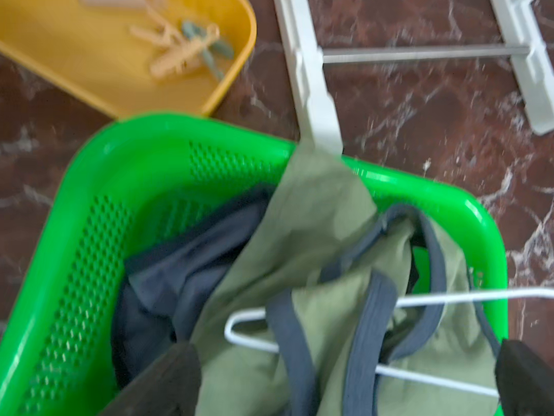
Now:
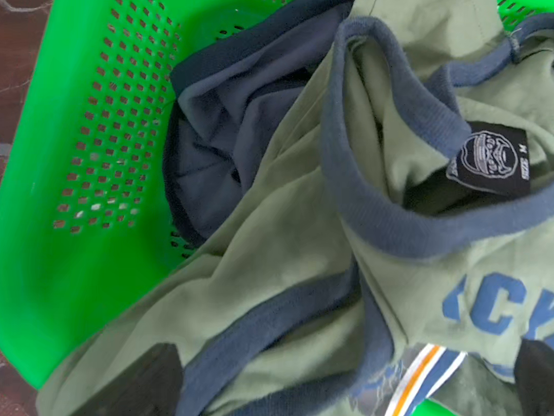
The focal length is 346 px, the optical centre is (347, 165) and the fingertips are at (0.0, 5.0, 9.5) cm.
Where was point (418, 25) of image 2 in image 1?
[314, 217]
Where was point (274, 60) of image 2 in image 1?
[209, 245]
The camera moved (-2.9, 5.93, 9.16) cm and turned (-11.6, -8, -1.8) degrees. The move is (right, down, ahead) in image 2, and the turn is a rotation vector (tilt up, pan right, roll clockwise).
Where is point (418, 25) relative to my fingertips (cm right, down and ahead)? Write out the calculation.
In image 1: (314, 217)
Lens distortion: small, but non-square pixels can throw off triangulation
Depth by eye ≈ 20.5 cm
Right of the camera ≈ 4.2 cm
Down from the camera ≈ -7.7 cm
From the fingertips = (right, down, depth) − fingertips = (4.2, -7.7, 20.5) − (0.0, 5.0, 9.5) = (4.2, -12.7, 11.0) cm
Would the fingertips close on that exact spot? no
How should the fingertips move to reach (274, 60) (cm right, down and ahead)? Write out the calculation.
In image 1: (209, 245)
Lens distortion: small, but non-square pixels can throw off triangulation
Depth by eye ≈ 21.4 cm
Right of the camera ≈ -4.5 cm
Down from the camera ≈ -6.0 cm
From the fingertips = (right, down, depth) − fingertips = (-4.5, -6.0, 21.4) − (0.0, 5.0, 9.5) = (-4.5, -11.0, 11.9) cm
Would the fingertips close on that exact spot? no
